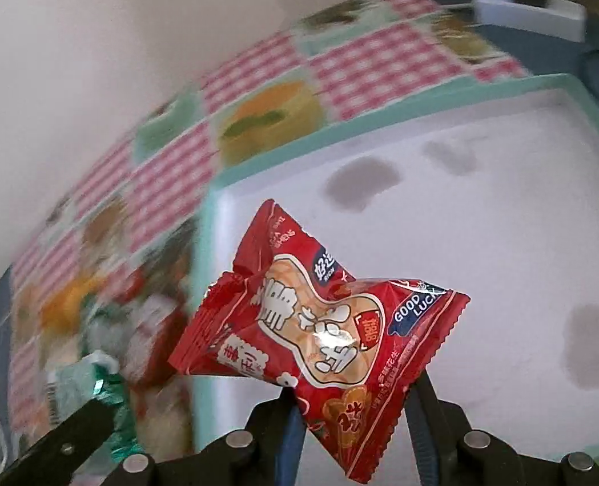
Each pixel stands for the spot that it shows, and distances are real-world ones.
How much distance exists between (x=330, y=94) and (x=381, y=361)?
0.27 m

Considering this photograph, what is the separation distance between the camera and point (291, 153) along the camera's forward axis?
0.839 feet

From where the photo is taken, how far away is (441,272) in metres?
0.18

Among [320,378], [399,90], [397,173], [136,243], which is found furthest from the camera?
[136,243]

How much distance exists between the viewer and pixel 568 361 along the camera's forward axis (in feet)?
0.43

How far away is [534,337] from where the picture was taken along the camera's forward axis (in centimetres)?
14.5

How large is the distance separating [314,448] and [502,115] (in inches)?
10.13

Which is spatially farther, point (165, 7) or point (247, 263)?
point (165, 7)

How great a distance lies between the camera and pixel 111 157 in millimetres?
429

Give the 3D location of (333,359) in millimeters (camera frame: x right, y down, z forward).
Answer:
(9, 33, 95)

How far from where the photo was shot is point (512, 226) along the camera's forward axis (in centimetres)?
17.8

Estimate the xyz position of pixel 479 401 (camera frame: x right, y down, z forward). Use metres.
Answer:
(0.088, 0.078, 0.145)

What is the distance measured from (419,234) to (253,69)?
0.949ft

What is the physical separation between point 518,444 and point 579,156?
18.6cm

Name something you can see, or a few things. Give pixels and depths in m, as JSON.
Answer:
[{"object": "red peanut packet", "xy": [325, 329], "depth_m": 0.097}, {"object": "white power strip", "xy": [530, 13], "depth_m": 0.234}]

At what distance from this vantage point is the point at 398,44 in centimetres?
30.4

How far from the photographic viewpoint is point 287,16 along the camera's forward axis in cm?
39.5

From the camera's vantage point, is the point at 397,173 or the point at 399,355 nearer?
the point at 399,355
